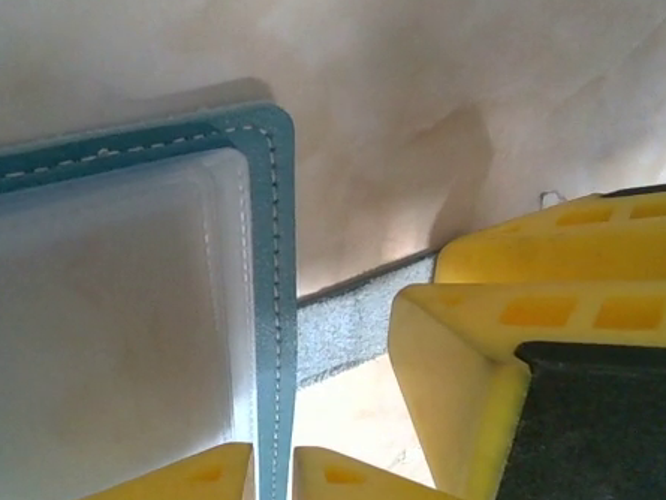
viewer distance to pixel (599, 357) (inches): 2.8
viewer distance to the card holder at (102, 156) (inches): 2.9
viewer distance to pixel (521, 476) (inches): 3.2
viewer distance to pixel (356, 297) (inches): 4.8
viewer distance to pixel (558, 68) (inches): 5.0
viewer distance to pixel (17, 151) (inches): 2.7
